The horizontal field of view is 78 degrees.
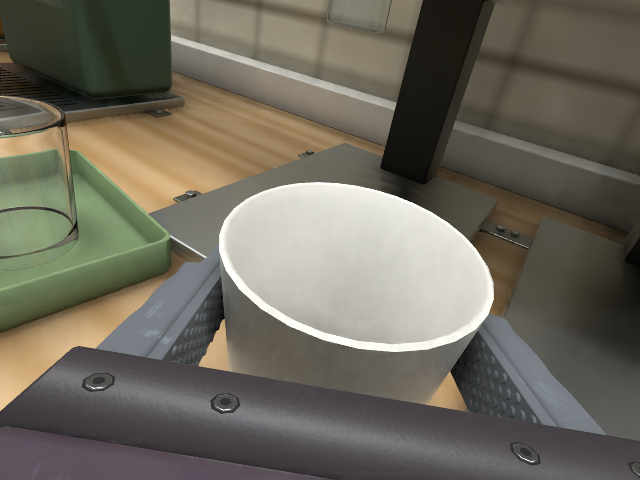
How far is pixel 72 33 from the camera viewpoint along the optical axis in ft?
1.610

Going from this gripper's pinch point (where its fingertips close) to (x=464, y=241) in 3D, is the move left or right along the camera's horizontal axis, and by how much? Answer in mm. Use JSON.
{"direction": "right", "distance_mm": 46}

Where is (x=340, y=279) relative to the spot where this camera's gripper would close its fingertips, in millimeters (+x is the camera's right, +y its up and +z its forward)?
(2, 0, 12)

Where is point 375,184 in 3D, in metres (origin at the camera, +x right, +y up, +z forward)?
(0.063, 0.063, 0.450)

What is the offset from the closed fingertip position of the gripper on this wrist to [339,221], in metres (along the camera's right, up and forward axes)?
(0.000, 0.028, -0.002)

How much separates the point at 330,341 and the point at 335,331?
117 mm

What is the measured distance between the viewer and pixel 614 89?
478 millimetres

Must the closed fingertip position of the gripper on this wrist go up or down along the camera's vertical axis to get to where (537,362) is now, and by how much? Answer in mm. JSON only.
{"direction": "down", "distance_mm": 17}

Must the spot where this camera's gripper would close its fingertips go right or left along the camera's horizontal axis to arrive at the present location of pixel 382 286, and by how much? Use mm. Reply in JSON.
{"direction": "right", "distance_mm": 21}

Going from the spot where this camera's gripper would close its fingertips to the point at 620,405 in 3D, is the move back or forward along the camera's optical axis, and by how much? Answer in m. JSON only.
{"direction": "forward", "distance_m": 0.046}

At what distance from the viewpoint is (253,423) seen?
62 millimetres

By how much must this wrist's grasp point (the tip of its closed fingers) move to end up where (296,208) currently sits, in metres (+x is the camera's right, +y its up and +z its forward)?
(-0.019, 0.033, -0.012)

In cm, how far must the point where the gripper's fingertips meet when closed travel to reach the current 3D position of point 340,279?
1.2

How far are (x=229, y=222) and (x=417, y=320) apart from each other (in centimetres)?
9.4

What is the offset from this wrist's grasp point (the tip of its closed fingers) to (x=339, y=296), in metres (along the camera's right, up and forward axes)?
(0.001, -0.010, 0.016)

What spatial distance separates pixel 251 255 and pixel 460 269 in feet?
0.270

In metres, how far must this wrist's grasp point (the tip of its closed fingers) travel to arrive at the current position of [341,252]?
0.014

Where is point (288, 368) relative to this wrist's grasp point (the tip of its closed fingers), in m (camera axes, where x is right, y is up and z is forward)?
(-0.017, -0.016, -0.076)

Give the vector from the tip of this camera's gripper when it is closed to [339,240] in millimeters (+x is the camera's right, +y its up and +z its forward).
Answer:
(1, 19, 2)

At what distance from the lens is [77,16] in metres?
0.478
